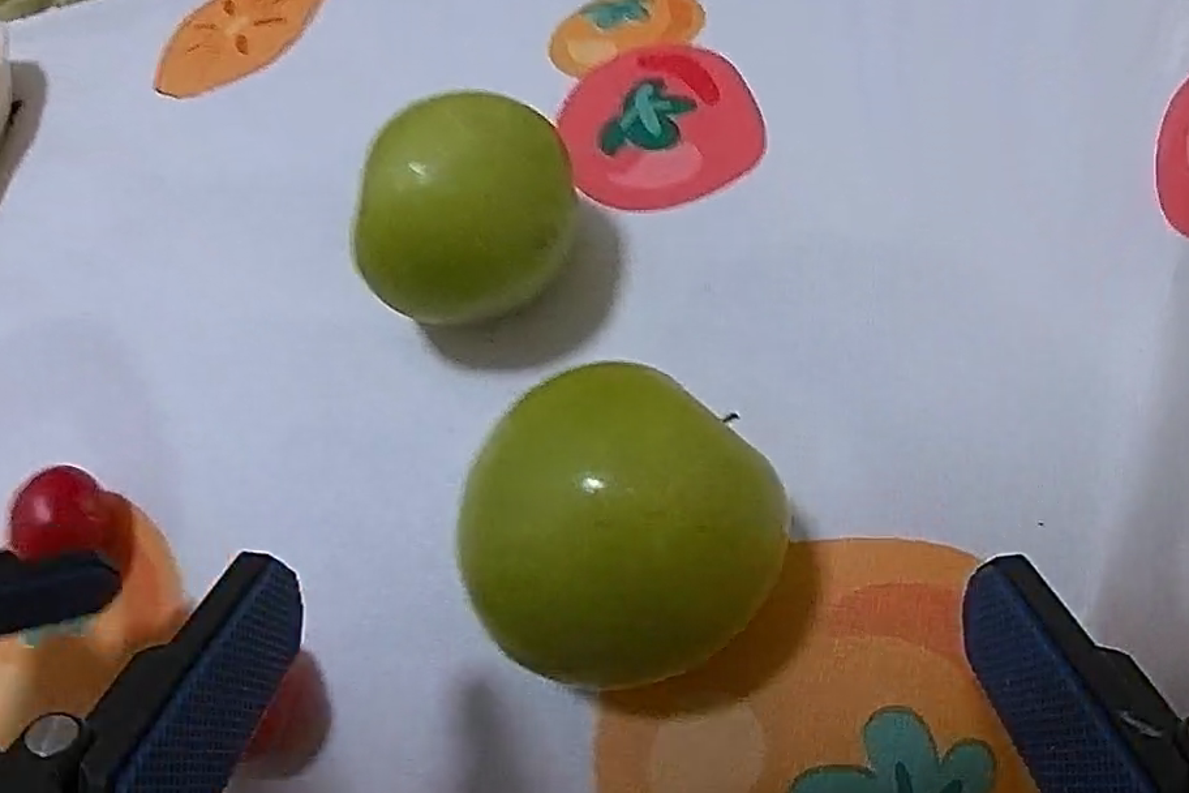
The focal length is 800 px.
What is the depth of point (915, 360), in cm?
16.9
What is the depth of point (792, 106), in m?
0.212
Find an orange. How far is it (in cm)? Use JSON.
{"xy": [257, 18], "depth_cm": 28.7}
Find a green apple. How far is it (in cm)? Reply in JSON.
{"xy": [619, 530], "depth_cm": 11.2}
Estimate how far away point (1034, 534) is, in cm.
14.5
